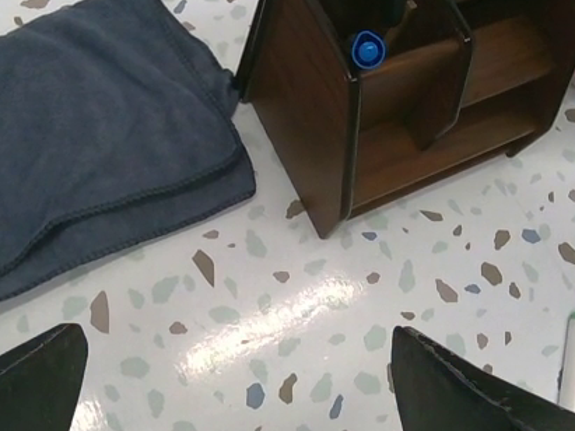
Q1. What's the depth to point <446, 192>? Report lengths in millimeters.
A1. 427 mm.

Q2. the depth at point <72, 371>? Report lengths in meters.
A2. 0.132 m.

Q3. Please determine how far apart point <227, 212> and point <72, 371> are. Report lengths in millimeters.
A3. 257 mm.

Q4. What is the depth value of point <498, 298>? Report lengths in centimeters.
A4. 40.2 cm.

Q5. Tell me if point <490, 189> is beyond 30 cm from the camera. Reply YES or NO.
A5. YES.

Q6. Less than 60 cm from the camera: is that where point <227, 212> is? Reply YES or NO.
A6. YES.

